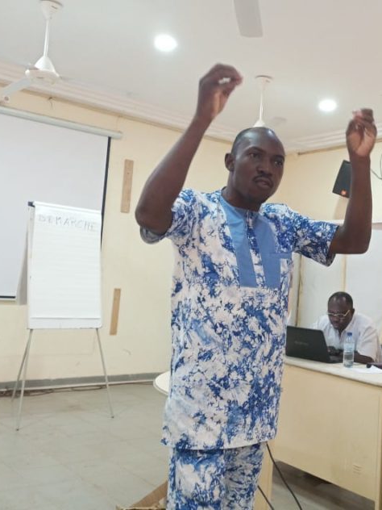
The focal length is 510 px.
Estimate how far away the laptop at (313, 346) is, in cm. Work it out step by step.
Edges: (285, 348), (340, 357)
True size: about 34.9 cm
Size in the image = sqrt((340 - 285)^2 + (357 - 348)^2) = 56 px
Distance = focal length * true size / size in the image = 510 * 34.9 / 56 = 317.8 cm
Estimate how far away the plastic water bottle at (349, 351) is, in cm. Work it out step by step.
Edges: (349, 331), (347, 367)
True size: about 21.8 cm
Size in the image = sqrt((349 - 347)^2 + (367 - 331)^2) = 36 px
Distance = focal length * true size / size in the image = 510 * 21.8 / 36 = 308.8 cm
